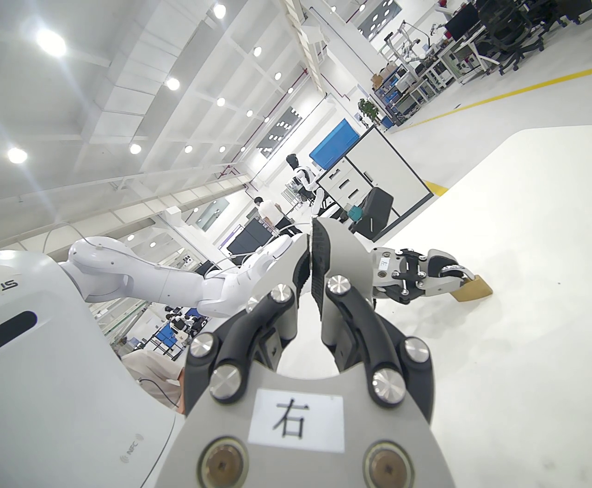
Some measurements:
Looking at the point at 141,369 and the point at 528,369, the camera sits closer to the point at 528,369.
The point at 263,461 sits 5.3 cm from the camera.
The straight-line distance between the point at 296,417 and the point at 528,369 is 27.0 cm.
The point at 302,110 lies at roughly 665.0 cm from the camera.
